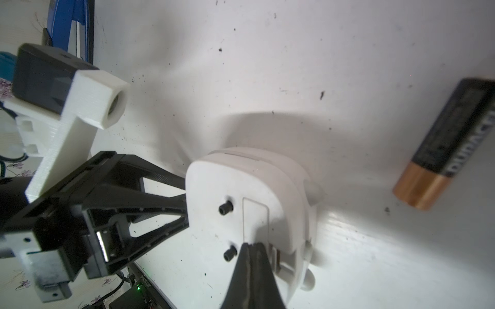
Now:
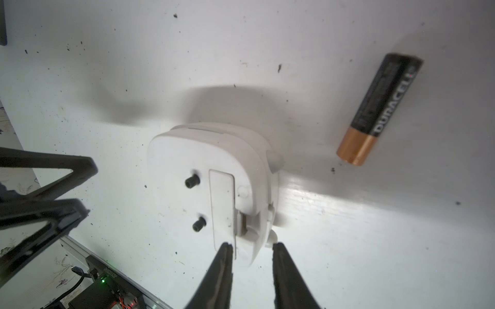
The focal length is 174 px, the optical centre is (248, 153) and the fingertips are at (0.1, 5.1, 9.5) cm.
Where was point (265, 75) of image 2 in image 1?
[306, 102]
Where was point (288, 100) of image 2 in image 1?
[331, 128]
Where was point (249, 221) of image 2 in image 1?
[284, 258]
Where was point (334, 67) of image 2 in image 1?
[388, 93]
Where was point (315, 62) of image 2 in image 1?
[364, 88]
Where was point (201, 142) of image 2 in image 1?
[236, 169]
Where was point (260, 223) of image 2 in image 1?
[296, 262]
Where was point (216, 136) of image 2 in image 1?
[252, 163]
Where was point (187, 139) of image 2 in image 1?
[222, 165]
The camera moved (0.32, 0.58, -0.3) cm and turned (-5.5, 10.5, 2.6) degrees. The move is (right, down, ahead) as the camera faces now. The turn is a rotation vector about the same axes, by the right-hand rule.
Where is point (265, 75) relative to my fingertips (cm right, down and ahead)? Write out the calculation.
In image 1: (306, 102)
Lens distortion: small
With the camera's turn undone = (306, 102) rotated by (5.5, -10.5, -2.6) degrees = (271, 84)
Parallax in y = 84 - 75 = 9 px, too small to triangulate
Depth ≈ 10.7 cm
Right of the camera ≈ 1.0 cm
Down from the camera ≈ -4.5 cm
Offset = (right, down, depth) - fingertips = (1.0, -4.5, 10.7) - (0.1, 5.1, 9.5) = (0.9, -9.6, 1.2) cm
Between the fingers? no
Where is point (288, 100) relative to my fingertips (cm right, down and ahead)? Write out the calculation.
In image 1: (331, 128)
Lens distortion: small, but non-square pixels can throw off triangulation
Depth ≈ 10.6 cm
Right of the camera ≈ 2.4 cm
Down from the camera ≈ -3.0 cm
Offset = (right, down, depth) - fingertips = (2.4, -3.0, 10.6) - (0.1, 5.1, 9.5) = (2.3, -8.1, 1.1) cm
Between the fingers? no
